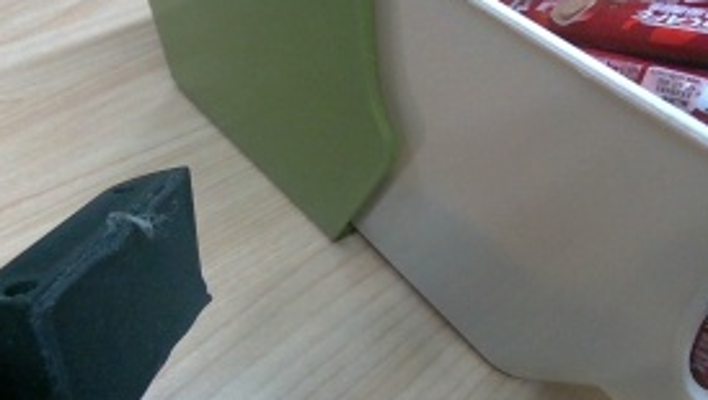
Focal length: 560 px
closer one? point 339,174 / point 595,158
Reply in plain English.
It's point 595,158.
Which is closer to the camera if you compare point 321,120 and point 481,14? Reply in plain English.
It's point 481,14.
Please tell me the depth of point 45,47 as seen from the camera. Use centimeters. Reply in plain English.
Roughly 28.6 centimeters from the viewpoint.
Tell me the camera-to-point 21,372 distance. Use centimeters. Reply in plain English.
Depth: 6.2 centimeters.
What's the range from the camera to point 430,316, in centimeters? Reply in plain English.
That's 18.4 centimeters.
